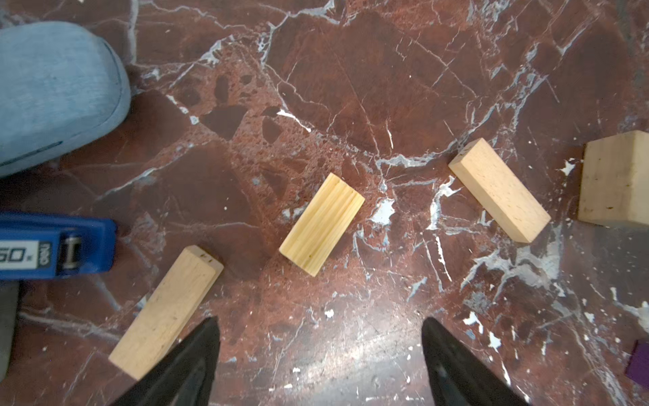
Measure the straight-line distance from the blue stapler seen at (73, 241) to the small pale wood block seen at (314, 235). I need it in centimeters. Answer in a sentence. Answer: The blue stapler seen at (73, 241) and the small pale wood block seen at (314, 235) sit about 13.7 cm from each other.
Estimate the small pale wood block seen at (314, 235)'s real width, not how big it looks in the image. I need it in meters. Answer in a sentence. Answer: In reality, the small pale wood block seen at (314, 235) is 0.029 m wide.
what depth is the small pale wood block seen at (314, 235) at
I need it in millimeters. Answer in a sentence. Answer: Seen from the camera, the small pale wood block seen at (314, 235) lies at a depth of 151 mm.
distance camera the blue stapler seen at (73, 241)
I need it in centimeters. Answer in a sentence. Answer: Relative to the camera, the blue stapler seen at (73, 241) sits at a depth of 12.8 cm.
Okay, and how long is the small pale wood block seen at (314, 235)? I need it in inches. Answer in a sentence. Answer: The estimated length of the small pale wood block seen at (314, 235) is 2.3 in.
